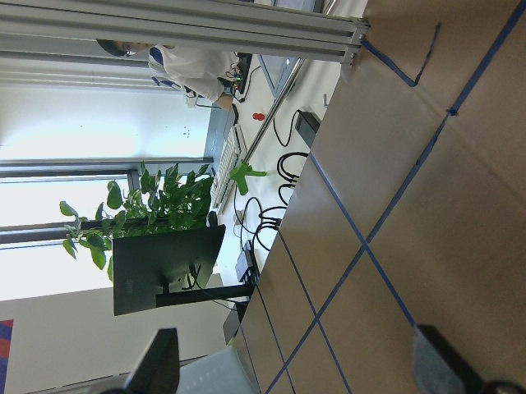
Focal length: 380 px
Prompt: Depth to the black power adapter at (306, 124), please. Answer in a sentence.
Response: Seen from the camera, the black power adapter at (306, 124) lies at a depth of 86.6 centimetres.

